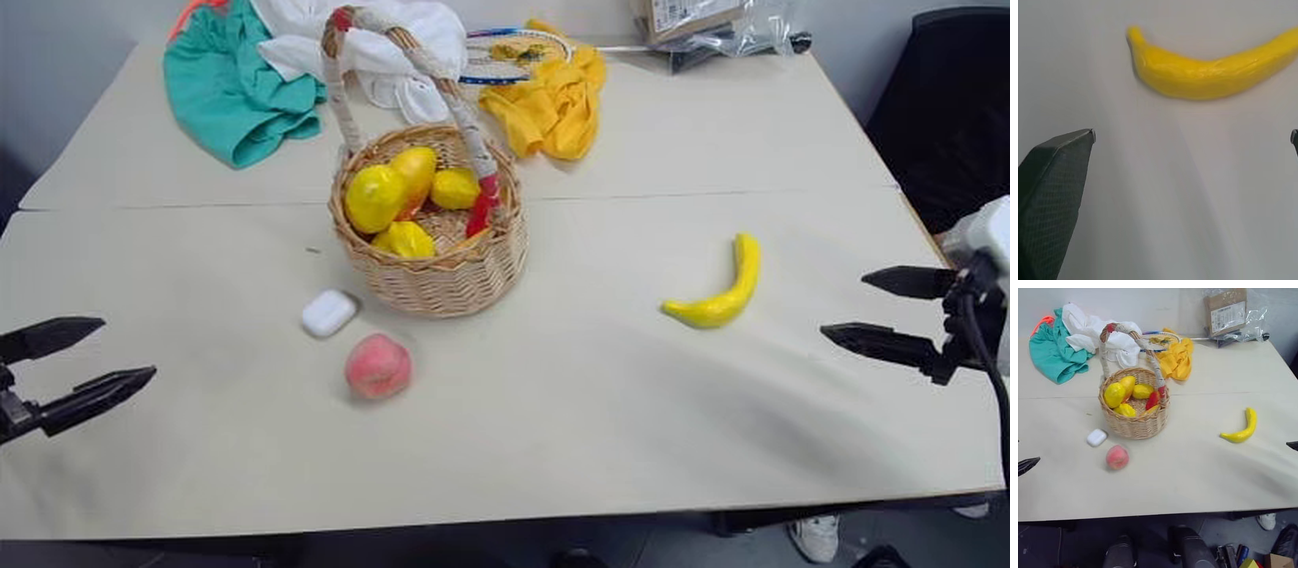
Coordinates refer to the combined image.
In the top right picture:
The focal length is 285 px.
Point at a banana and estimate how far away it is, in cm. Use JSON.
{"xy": [1215, 70], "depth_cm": 20.3}
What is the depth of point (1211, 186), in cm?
19.1
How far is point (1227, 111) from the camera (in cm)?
21.9
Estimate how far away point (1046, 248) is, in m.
0.06
